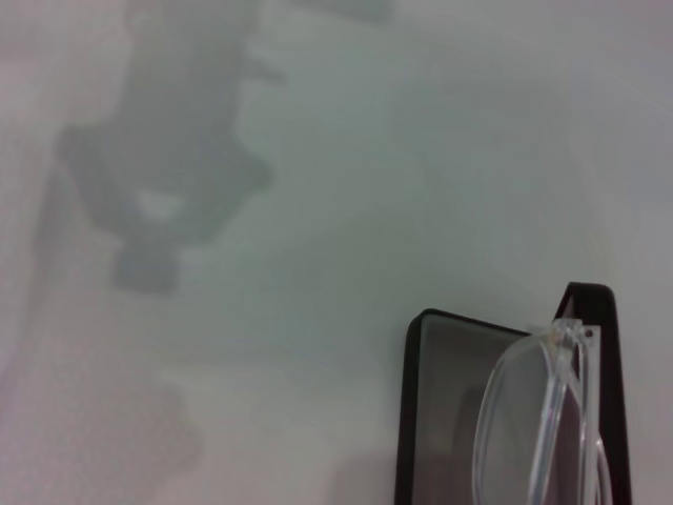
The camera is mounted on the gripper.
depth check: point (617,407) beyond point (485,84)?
no
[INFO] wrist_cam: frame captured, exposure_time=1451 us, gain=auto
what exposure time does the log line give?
1451 us
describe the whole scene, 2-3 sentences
A pale, mostly bare surface fills the view, with a blurry grey shadow at the upper left. At the lower right, a black-rimmed open case with a grey interior runs off the bottom edge. A pair of see-through glasses rests in it, partly cut off by the frame.
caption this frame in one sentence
A pair of clear glasses sits in a dark-edged open case at the lower right of a pale surface.
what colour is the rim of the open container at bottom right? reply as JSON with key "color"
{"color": "black"}
